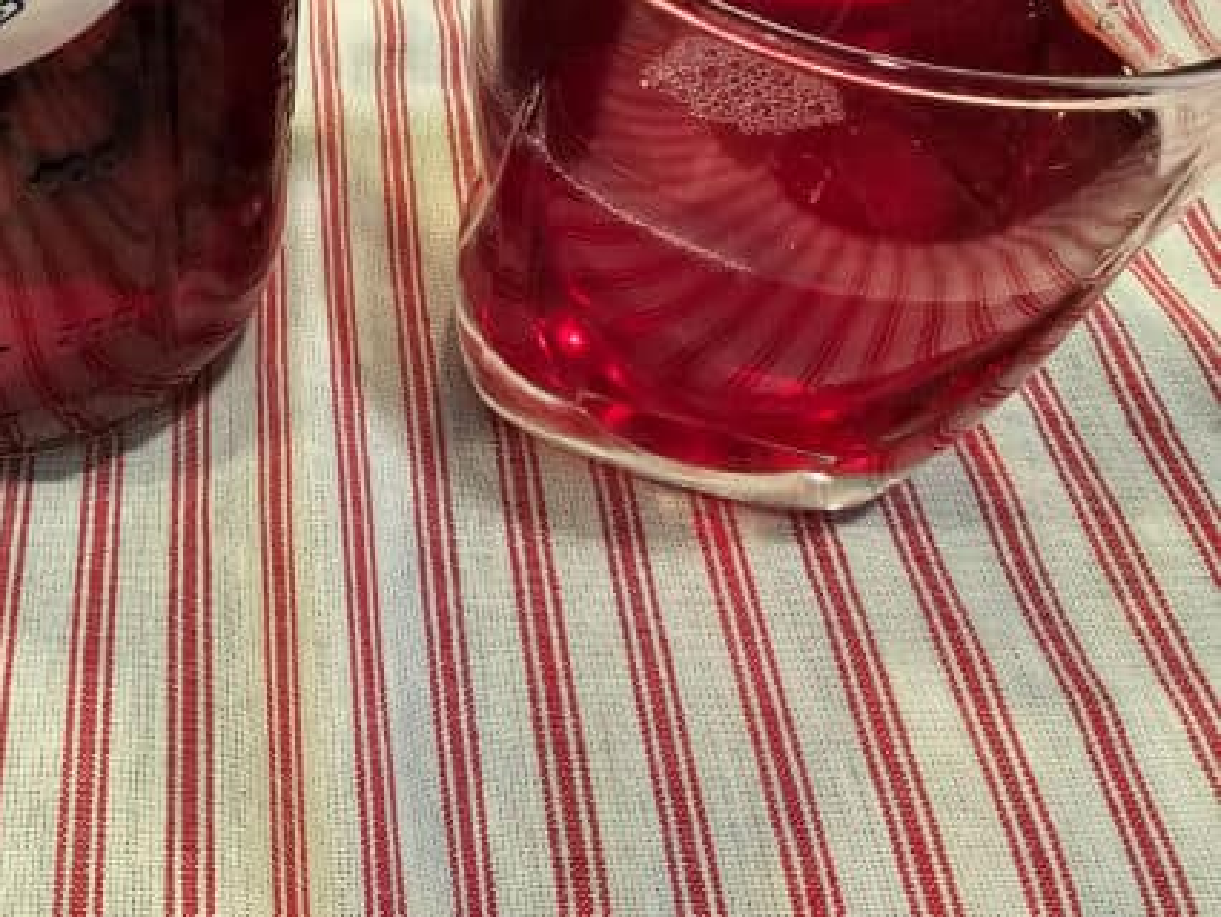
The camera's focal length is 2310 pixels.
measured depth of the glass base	14 in
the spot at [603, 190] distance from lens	12 in
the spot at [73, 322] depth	13 in
